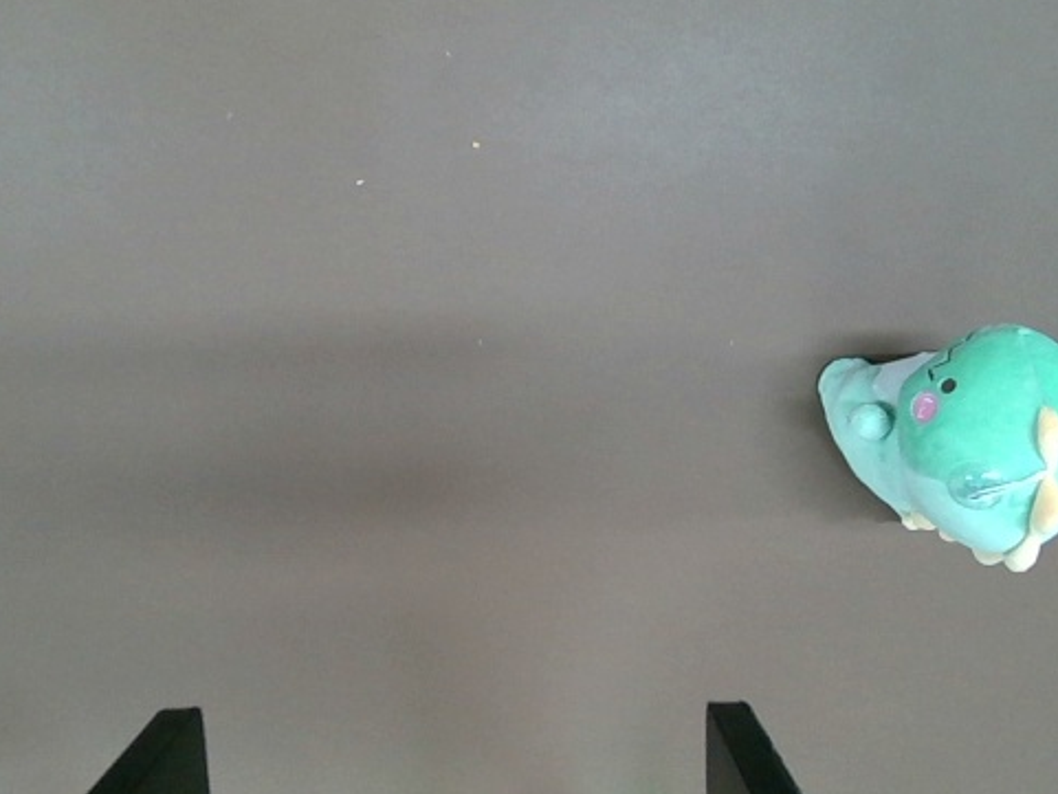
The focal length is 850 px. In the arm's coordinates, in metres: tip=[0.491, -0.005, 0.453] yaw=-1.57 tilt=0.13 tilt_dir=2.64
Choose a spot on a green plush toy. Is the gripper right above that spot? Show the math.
Green plush toy: at (979, 438)
Where the gripper would land: (530, 350)
Error right in the image ~ 0.238 m
Error up in the image ~ -0.020 m
Image right, in the arm's axes = (cos(yaw), sin(yaw)) = (cos(-1.57), sin(-1.57)) = (0.001, -1.000)
Image up, in the arm's axes = (-sin(yaw), cos(yaw)) = (1.000, 0.001)
Move = error right * image right + error up * image up = 0.238 * (0.001, -1.000) + (-0.020) * (1.000, 0.001) = (-0.020, -0.238) m
Target = tip + move = (0.491, -0.005) + (-0.020, -0.238) = (0.471, -0.243) m
Length of the move = sqrt((-0.020)**2 + (-0.238)**2) = 0.239 m
Lined up (within 0.02 m)? 0.239 >= 0.02, so no
